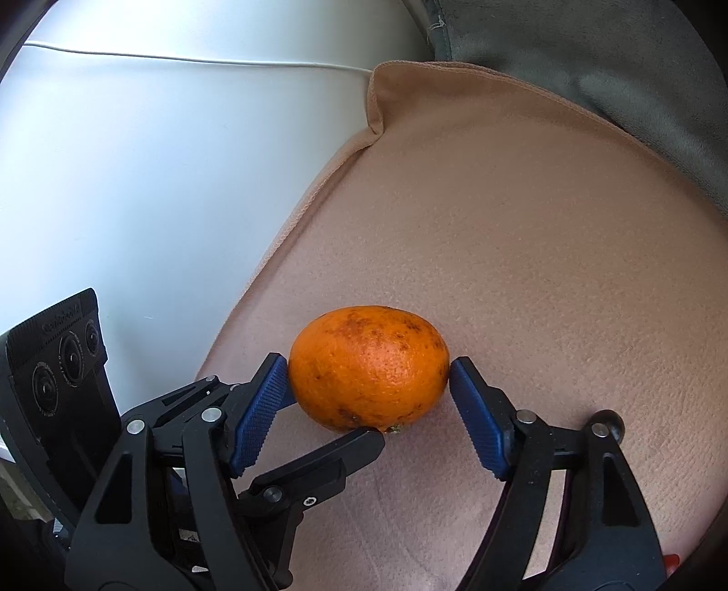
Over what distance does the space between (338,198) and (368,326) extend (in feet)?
0.427

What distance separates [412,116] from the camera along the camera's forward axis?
0.184 metres

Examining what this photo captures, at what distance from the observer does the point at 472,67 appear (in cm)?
13.3

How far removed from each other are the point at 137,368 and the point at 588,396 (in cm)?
32.9

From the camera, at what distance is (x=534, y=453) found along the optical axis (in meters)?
0.055

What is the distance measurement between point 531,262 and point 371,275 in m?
0.094

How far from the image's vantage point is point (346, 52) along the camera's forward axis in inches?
5.83

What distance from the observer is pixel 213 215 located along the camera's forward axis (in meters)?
0.170

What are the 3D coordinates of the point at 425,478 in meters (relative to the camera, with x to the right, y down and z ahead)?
(0.032, 0.101, 0.121)

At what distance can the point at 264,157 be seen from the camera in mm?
170

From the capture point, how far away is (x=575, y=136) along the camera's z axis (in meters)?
0.119

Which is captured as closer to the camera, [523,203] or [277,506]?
[277,506]

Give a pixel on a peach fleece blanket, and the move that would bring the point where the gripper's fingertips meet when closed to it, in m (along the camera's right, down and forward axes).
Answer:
(546, 227), offset (0.095, -0.068, -0.005)

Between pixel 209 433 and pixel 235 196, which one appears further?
pixel 235 196

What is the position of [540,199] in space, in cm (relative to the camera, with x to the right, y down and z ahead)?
(9.8, -4.9, 12.8)

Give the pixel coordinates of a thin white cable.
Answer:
(182, 59)

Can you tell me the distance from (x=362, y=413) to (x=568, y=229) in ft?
0.440

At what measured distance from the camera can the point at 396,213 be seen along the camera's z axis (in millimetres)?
175

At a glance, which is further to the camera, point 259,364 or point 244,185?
point 259,364
